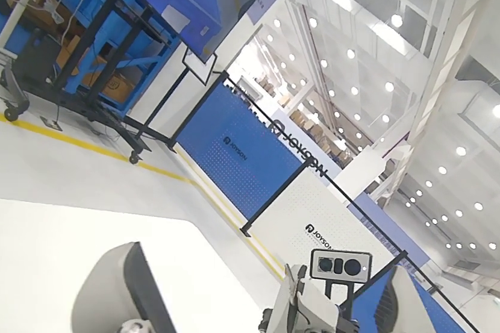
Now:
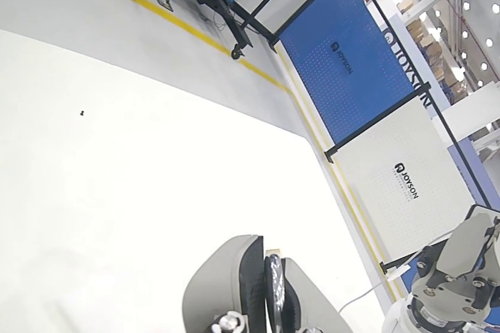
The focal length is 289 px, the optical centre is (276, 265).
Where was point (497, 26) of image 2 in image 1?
[359, 103]
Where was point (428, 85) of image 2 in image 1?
[312, 158]
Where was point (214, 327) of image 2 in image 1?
moved
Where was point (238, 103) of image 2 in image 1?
[142, 201]
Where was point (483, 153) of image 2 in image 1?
[380, 201]
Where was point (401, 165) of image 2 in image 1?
[310, 226]
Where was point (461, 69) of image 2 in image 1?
[342, 141]
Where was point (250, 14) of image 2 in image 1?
[143, 124]
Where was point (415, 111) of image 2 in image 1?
[309, 181]
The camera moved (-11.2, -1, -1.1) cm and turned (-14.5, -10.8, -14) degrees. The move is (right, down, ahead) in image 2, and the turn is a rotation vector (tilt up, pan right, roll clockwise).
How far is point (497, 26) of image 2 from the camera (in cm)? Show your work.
Same point in image 1: (359, 103)
Lens distortion: too large to triangulate
Estimated depth ≈ 423.7 cm
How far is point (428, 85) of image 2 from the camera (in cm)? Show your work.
Same point in image 1: (312, 158)
Lens distortion: too large to triangulate
Estimated depth ≈ 246.8 cm
